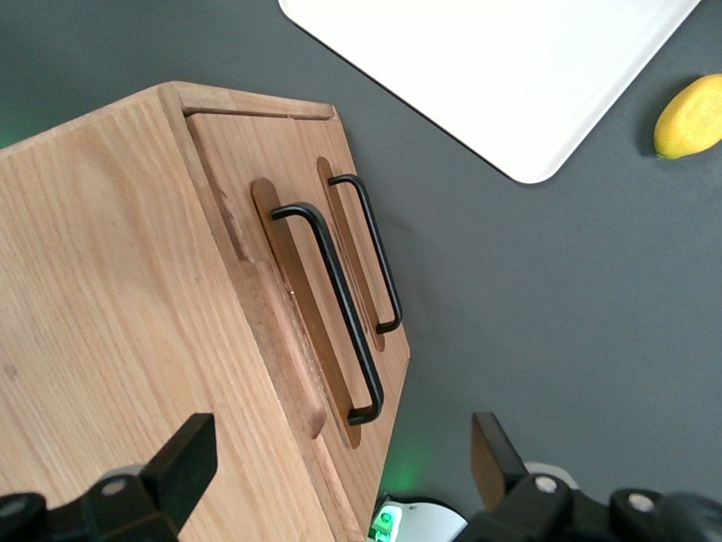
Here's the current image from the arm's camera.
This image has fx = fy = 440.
(1) depth from camera for the surface at 521,316
I need it in inches.
Solution: Somewhere near 22.0 inches.
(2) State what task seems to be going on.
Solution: The gripper seems to be near a wooden cabinet, perhaps to open it by a handle, though the photo alone doesn't make the task certain.
(3) Which sits in front relative to the camera, the black bar handle seen at 348,304 or the surface at 367,105?
Solution: The black bar handle seen at 348,304 is closest.
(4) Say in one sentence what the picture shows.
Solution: A light wooden cabinet with two black bar handles stands on a grey surface near a white tray and a yellow lemon-like object, with black gripper parts at the bottom of the view.
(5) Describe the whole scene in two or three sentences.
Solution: A light wooden cabinet with two black handles on its front fills much of the left side, resting on a plain grey surface. A white tray with rounded corners is at the top, and a yellow lemon-like object lies at the right edge. Black gripper parts reach in from the bottom corners, with a white rounded device showing a green light between them.
(6) From this vantage point, how far off is the surface at 307,139 (inches)?
Solution: The surface at 307,139 sits about 15.6 inches away.
